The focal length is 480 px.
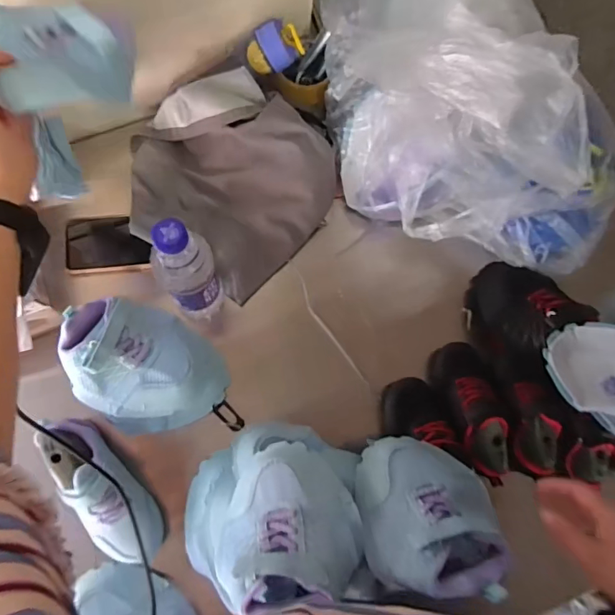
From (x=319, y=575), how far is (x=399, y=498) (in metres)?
0.104

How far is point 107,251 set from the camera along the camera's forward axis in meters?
0.772

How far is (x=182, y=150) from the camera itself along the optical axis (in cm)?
66.0

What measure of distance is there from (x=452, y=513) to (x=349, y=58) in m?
0.509

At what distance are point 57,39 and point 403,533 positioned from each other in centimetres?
54.0

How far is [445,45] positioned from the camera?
1.456ft

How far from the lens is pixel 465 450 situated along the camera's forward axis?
57.3 cm

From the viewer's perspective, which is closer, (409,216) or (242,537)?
(242,537)

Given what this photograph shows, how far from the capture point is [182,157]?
65.8cm

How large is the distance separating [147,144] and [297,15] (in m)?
0.265

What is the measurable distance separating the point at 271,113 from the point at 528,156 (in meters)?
0.303

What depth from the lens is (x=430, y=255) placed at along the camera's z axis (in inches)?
29.67

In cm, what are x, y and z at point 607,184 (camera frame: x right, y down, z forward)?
(34.9, -14.5, 58.4)

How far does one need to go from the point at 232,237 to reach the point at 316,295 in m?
0.139

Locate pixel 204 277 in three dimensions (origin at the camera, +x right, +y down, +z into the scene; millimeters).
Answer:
(-110, -32, 504)

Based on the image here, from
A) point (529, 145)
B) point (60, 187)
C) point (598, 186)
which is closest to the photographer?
point (529, 145)

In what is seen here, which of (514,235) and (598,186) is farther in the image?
(514,235)

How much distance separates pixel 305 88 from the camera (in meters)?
0.676

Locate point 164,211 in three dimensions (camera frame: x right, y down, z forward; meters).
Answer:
(-0.197, -0.131, 0.642)

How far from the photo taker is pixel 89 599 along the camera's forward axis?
51.4 centimetres

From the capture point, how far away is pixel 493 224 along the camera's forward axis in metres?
0.572

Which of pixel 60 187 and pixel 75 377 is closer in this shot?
pixel 60 187

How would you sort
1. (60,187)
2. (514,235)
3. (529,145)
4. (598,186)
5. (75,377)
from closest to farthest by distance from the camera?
(529,145), (60,187), (75,377), (598,186), (514,235)
